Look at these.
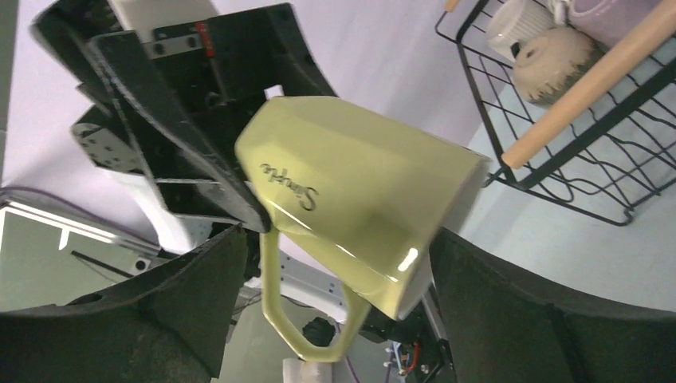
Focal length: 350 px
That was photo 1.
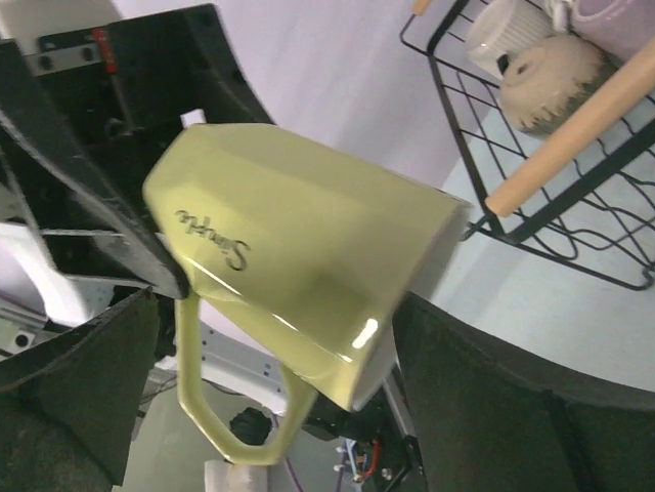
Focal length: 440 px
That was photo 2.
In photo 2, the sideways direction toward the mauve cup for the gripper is right.
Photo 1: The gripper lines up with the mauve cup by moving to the right.
